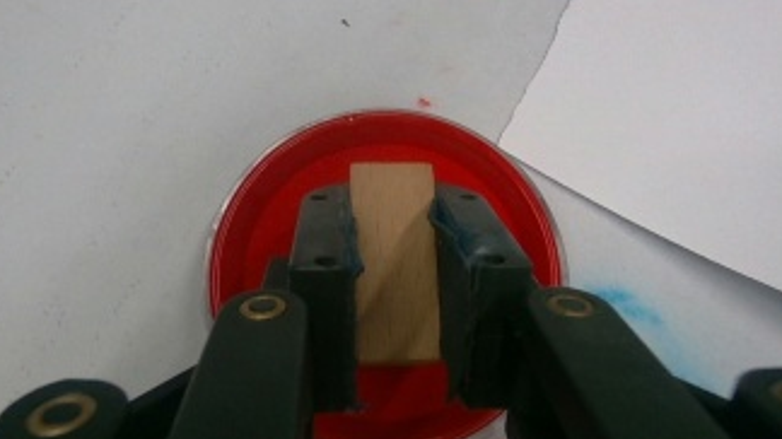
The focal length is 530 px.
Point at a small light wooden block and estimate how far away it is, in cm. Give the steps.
Position in the image: (392, 184)
Edge pixels: (391, 164), (399, 362)
Span in the image = √((399 - 391)² + (362 - 164)²) = 198 px
Actual span ≈ 3.8 cm
Distance = focal length × actual span / span in the image = 530 × 3.8 / 198 = 10.2 cm
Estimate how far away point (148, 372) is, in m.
0.124
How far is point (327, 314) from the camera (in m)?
0.082
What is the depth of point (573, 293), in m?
0.081
